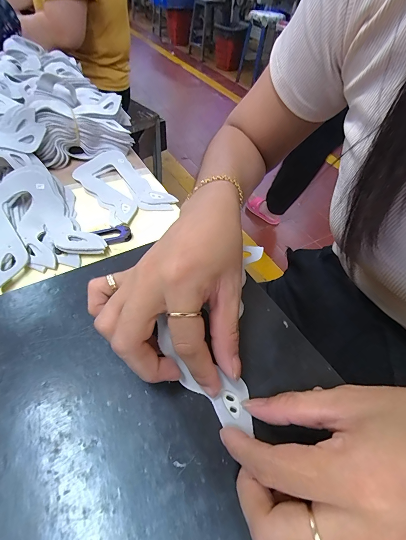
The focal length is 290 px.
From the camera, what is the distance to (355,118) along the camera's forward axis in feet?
0.764

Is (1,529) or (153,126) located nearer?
(1,529)

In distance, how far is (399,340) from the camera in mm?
289

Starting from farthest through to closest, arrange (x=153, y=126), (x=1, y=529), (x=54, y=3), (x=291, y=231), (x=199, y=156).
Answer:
(x=199, y=156)
(x=291, y=231)
(x=153, y=126)
(x=54, y=3)
(x=1, y=529)

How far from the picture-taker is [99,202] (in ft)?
1.135

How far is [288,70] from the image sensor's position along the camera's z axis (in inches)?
10.25

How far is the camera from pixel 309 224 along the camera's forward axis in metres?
1.512

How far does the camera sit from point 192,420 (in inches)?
6.87

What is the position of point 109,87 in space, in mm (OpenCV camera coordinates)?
(-297, -577, 934)

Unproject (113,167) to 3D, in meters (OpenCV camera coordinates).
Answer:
(-0.119, -0.135, 0.386)

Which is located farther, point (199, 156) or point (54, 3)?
point (199, 156)

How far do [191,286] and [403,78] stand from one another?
0.186 meters

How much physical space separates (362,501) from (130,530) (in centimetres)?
11.2

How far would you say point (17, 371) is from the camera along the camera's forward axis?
0.609 feet

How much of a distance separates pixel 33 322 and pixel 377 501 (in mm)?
221

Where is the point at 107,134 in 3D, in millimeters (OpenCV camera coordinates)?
(-129, -183, 394)

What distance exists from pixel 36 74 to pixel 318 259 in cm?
49.5

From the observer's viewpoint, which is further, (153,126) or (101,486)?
(153,126)

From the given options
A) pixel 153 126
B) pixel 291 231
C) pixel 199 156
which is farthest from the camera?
pixel 199 156

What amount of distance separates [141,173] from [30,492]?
35.1 cm

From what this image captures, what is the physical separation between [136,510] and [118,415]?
0.161ft

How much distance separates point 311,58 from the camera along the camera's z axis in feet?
0.789

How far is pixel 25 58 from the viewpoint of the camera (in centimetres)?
47.2
